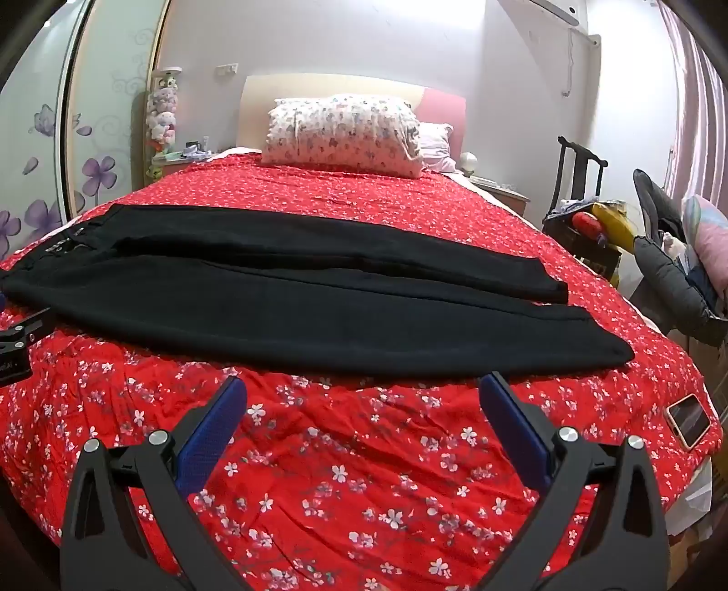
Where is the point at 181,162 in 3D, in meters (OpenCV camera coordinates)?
(-1.125, -0.835, 1.329)

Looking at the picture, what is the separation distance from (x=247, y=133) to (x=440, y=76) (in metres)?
1.33

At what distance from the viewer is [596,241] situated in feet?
3.61

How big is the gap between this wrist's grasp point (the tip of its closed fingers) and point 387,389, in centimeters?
5.0

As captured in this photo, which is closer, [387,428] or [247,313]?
[387,428]

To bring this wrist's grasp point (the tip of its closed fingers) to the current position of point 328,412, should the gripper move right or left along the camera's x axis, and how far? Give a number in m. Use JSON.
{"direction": "left", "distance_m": 0.022}

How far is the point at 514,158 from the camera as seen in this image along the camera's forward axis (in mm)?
1668

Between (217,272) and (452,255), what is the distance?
327mm

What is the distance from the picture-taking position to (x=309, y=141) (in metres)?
1.00

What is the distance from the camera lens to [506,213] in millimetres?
859

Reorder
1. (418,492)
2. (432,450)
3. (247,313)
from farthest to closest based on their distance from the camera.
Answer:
1. (247,313)
2. (432,450)
3. (418,492)

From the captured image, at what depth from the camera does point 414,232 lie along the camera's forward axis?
1.549 ft

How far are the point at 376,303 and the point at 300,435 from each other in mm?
164

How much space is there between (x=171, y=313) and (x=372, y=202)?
57.2 cm

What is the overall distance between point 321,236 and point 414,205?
1.308ft

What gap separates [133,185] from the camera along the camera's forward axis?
1.45 metres

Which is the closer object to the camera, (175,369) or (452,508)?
(452,508)

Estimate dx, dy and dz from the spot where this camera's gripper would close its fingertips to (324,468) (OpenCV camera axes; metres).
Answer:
(-0.022, 0.054, 0.001)

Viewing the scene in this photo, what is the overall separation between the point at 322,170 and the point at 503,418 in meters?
1.13

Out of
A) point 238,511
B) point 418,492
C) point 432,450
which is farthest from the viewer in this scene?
point 432,450

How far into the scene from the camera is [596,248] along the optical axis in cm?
112.3

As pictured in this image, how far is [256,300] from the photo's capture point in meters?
0.25

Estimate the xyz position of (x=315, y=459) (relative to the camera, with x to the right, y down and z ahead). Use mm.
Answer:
(-27, 87, 133)

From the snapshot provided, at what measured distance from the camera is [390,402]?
163 mm

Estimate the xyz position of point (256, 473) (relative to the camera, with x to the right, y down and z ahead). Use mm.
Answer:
(-56, 92, 119)

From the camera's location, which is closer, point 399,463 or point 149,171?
point 399,463

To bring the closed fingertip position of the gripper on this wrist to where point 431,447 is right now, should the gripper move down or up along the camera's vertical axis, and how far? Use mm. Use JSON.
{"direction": "down", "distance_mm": 51}
